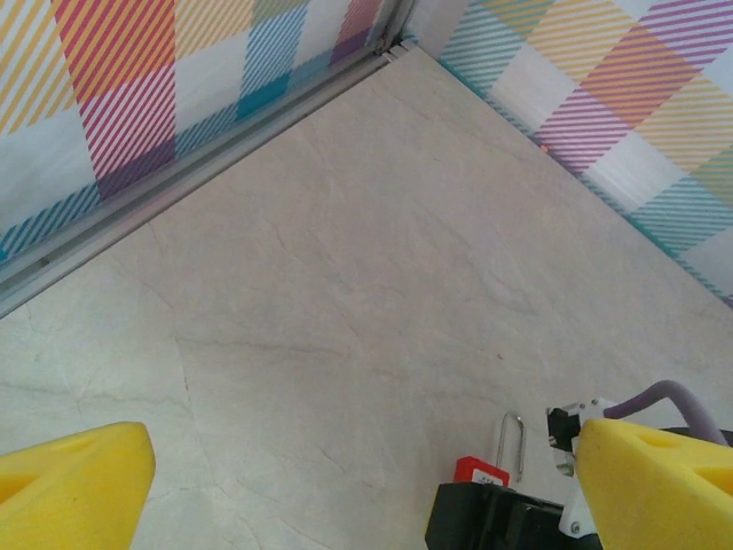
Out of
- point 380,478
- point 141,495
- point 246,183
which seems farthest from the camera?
point 246,183

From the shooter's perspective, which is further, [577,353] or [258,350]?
[577,353]

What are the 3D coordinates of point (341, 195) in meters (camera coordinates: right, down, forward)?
(-0.018, -0.082, 0.455)

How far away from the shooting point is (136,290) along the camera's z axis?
1.133 ft

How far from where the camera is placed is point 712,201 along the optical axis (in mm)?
555

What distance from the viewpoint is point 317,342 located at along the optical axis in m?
0.376

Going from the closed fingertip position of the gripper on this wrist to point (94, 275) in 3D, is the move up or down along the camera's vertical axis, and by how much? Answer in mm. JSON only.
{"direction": "up", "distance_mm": 36}

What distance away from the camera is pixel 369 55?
0.624m

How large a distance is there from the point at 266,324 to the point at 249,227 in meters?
0.093

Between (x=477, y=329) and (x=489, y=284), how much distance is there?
0.057 m

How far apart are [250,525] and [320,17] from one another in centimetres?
50.1

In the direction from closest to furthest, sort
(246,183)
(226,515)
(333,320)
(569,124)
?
(226,515) → (333,320) → (246,183) → (569,124)

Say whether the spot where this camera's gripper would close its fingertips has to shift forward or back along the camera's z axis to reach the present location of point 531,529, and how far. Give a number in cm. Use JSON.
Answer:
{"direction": "forward", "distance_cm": 14.7}

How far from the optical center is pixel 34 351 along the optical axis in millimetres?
304

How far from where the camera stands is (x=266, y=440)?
32.8cm

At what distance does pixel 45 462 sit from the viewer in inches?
2.86

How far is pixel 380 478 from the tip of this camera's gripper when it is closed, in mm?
278

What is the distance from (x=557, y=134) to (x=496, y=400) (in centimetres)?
39.8

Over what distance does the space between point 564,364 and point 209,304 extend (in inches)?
13.65

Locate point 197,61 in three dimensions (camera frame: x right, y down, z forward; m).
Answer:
(-0.140, -0.186, 0.385)

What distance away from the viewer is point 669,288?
0.567 meters

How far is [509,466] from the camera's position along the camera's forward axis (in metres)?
0.383

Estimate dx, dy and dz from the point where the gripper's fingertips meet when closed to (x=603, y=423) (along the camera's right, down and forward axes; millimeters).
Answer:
(46, -7, -7)

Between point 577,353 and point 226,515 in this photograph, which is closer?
point 226,515

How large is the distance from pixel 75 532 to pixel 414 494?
317mm

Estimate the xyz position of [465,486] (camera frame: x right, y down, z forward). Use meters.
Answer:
(0.065, 0.129, 0.276)
